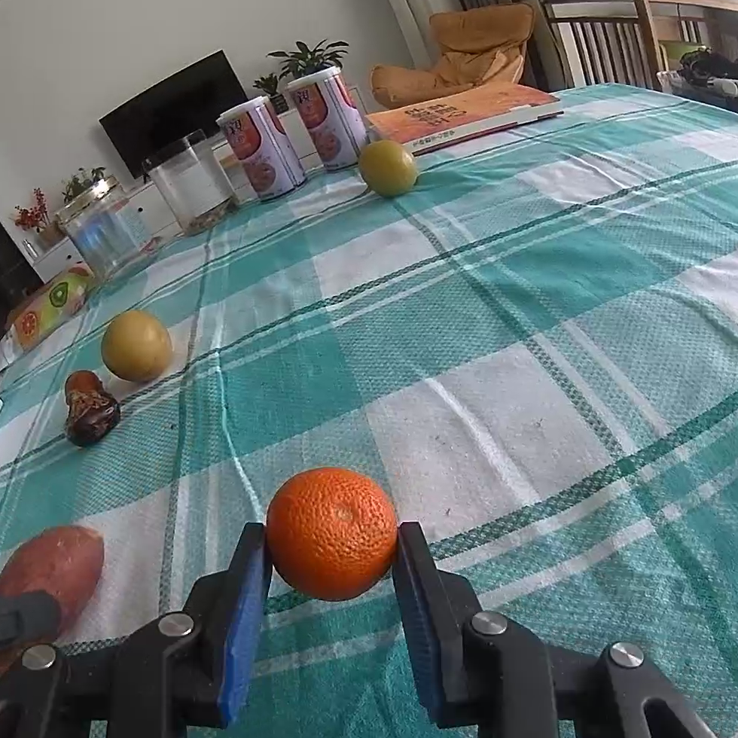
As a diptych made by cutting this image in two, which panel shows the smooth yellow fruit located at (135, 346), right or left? left
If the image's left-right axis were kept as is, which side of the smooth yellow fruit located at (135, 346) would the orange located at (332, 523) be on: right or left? right
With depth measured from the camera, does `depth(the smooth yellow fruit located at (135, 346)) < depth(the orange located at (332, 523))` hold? no
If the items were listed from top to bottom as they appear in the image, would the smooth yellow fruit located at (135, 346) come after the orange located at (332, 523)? no
